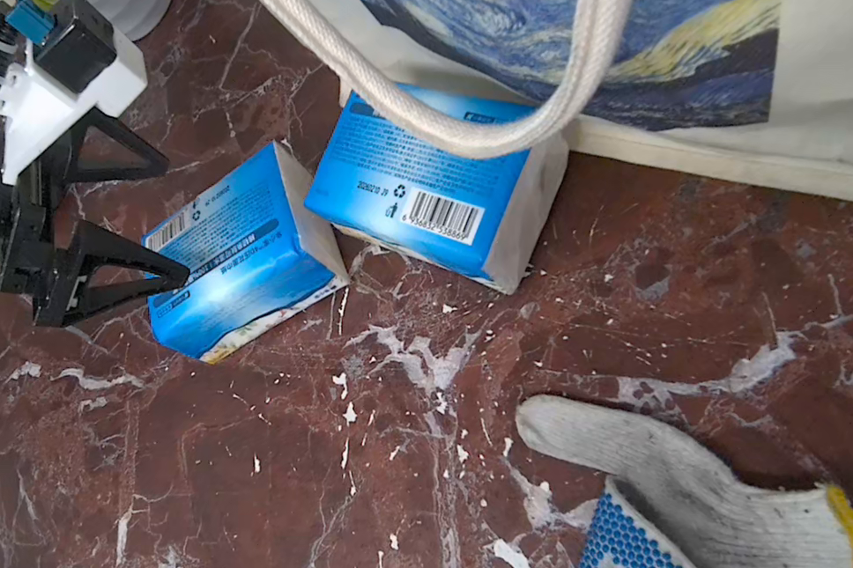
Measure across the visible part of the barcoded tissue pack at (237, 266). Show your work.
Actual size ~ 10.2 cm
Edge pixels: (197, 198), (274, 326)
Size in pixels = sqrt((274 - 197)**2 + (326 - 198)**2) = 149 px
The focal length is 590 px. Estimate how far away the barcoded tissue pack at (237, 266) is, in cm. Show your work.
Depth = focal length * actual size / size in pixels = 590 * 10.2 / 149 = 40.4 cm
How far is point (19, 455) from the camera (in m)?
0.57
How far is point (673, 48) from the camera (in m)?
0.23
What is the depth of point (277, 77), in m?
0.52
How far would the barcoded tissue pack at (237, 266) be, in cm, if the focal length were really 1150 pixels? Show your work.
Depth = focal length * actual size / size in pixels = 1150 * 10.2 / 149 = 78.7 cm
